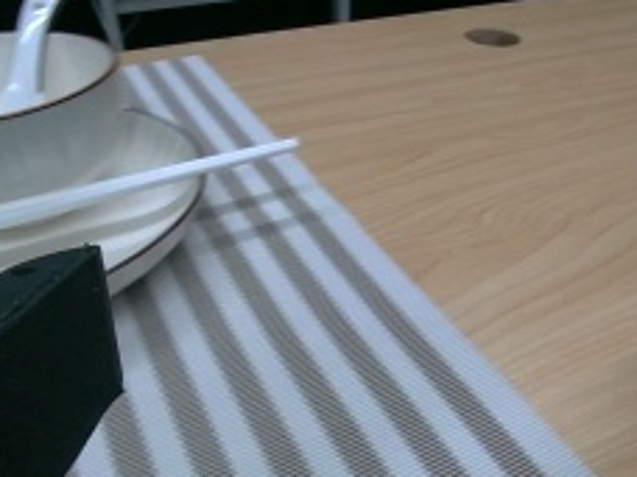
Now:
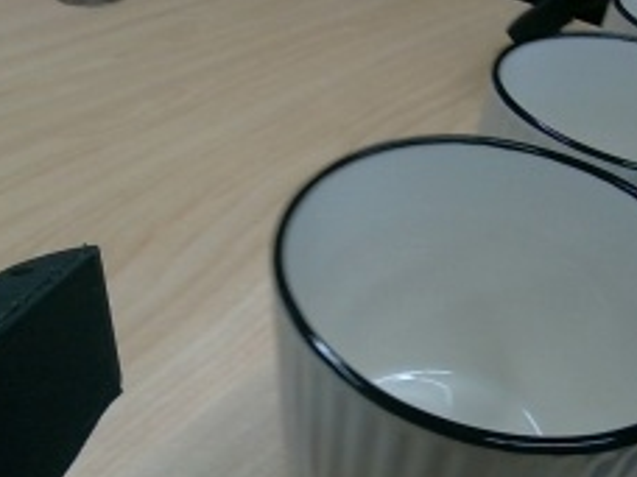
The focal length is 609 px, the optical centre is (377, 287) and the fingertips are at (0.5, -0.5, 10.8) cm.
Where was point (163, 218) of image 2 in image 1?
[578, 210]
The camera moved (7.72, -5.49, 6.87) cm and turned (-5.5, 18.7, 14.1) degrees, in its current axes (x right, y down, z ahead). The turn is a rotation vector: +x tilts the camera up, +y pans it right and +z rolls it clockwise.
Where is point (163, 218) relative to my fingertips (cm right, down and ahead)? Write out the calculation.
In image 1: (578, 210)
Lens distortion: small
With the camera's turn undone = (578, 210) rotated by (5.5, -18.7, -14.1) degrees = (345, 133)
Shift in x = 345 - 163 = 182 px
Pixels from centre = 345 - 377 = -32 px
Depth = (focal length * move right - pixels from centre * move ahead) / shift = (609 * 7.72 - (-32) * 6.87) / 182 = (4701.48 - (-219.84)) / 182 = 4921.32 / 182 = 27.0 cm
Right of the camera = (x - centre x) * depth / focal length = (163 - 377) * 27.0 / 609 = -9.5 cm
Down from the camera = (y - centre y) * depth / focal length = (218 - 287) * 27.0 / 609 = -3.1 cm
Offset = (right, down, depth) - fingertips = (-9.5, -3.1, 27.0) - (0.5, -0.5, 10.8) = (-10.0, -2.6, 16.2) cm
Between the fingers? no
